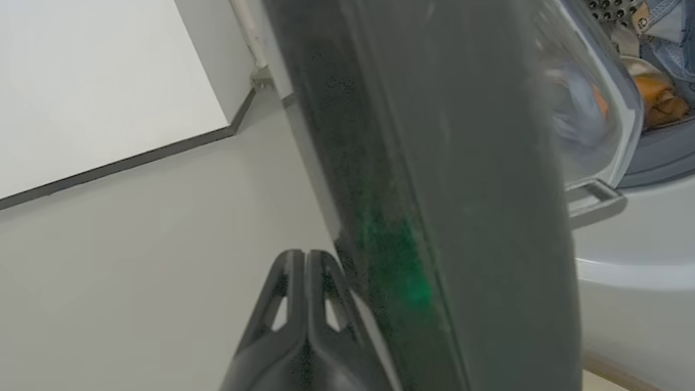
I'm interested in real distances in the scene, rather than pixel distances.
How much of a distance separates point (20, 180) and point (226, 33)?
0.961m

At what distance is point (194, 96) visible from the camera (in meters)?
1.615

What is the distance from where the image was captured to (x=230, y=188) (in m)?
1.255

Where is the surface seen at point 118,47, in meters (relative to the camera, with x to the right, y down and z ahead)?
(-0.735, -0.477, 1.512)

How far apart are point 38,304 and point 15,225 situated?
2.255ft

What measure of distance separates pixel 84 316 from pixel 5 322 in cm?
24.4

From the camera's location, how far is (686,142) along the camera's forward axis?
1.043ft

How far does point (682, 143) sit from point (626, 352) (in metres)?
0.185

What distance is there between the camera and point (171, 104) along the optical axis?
5.334 ft

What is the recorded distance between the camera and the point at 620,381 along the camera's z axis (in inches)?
16.42

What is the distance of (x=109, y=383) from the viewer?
2.427ft

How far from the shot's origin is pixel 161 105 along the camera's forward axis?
63.95 inches

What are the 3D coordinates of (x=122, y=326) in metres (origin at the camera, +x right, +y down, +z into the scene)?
(-0.407, 0.238, 0.868)

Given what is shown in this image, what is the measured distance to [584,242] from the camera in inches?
15.92

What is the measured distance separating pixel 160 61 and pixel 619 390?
151.3 centimetres

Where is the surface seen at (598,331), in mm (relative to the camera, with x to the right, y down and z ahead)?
(202, 110, 427)

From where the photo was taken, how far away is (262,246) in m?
0.968
